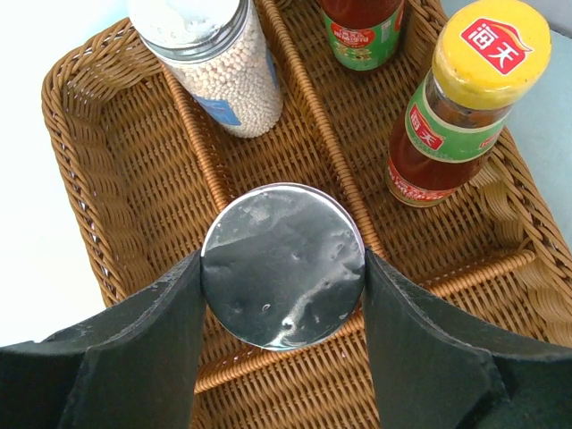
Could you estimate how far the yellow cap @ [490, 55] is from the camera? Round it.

Roughly 12 centimeters

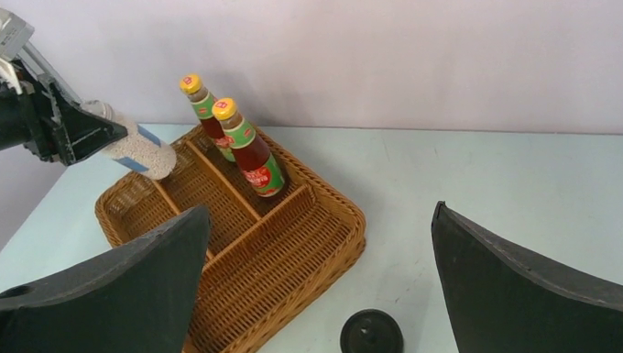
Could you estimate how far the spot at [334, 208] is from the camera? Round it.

Roughly 58 centimeters

